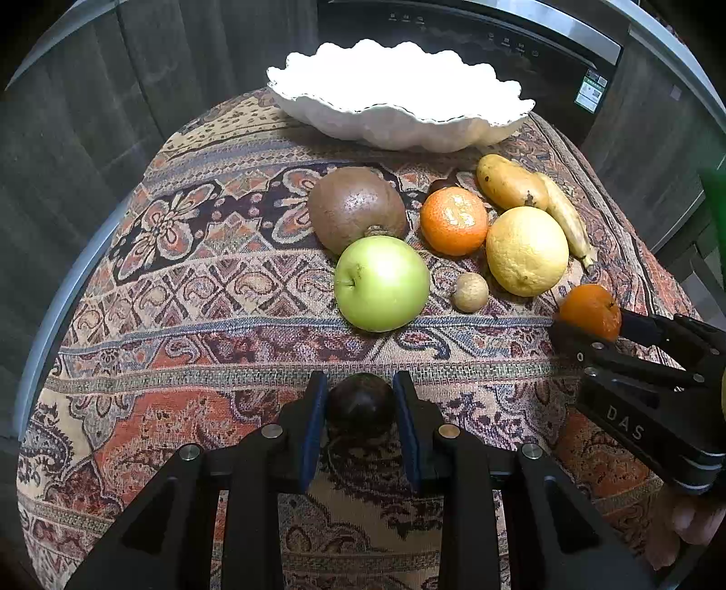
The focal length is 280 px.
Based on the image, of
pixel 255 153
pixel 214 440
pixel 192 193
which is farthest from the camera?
pixel 255 153

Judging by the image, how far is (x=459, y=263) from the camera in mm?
174

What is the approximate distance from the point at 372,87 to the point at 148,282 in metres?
0.345

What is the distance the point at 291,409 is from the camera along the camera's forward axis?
0.292 ft

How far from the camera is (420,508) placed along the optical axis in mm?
108

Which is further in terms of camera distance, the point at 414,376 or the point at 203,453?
the point at 414,376

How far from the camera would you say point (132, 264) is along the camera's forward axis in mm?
172

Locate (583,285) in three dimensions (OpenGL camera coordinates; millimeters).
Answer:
(141, 15, -134)

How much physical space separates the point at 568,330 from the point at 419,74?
1.222 ft

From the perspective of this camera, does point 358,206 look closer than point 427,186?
Yes

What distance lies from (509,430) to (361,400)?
0.089 meters

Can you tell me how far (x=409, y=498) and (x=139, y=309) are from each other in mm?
209

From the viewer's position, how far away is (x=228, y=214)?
192 millimetres

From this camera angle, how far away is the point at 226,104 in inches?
11.95

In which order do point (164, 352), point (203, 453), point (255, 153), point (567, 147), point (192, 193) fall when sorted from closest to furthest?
point (203, 453) → point (164, 352) → point (192, 193) → point (255, 153) → point (567, 147)

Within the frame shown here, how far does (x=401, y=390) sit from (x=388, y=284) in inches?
1.82

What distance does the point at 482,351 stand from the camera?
0.476 feet

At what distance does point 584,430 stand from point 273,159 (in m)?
0.327

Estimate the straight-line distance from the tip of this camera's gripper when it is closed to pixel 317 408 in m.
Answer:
0.042

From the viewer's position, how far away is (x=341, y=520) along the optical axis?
10.6cm

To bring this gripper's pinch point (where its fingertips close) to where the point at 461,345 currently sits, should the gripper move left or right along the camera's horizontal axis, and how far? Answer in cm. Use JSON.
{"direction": "right", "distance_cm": 5.7}

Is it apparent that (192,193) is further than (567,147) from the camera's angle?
No

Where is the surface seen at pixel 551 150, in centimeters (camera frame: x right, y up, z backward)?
(24.7, 20.3, -25.2)

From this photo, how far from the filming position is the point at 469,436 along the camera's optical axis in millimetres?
71

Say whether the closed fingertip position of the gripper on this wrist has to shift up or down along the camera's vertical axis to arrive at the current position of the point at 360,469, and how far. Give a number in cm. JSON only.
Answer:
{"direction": "down", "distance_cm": 4.2}

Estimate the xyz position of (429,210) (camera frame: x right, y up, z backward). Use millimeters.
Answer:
(42, 60, -158)

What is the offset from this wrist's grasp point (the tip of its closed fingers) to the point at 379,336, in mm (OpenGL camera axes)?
(11, 20, -20)
